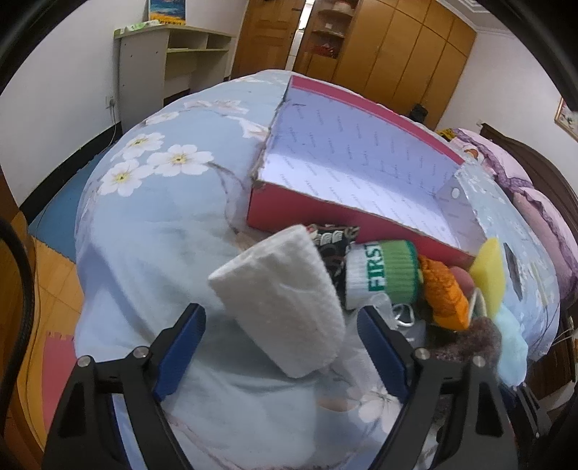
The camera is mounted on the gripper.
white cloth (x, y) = [282, 303]
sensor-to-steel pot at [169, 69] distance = Steel pot not found
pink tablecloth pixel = Pink tablecloth not visible
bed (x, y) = [151, 231]
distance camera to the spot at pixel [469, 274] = 5.6 in
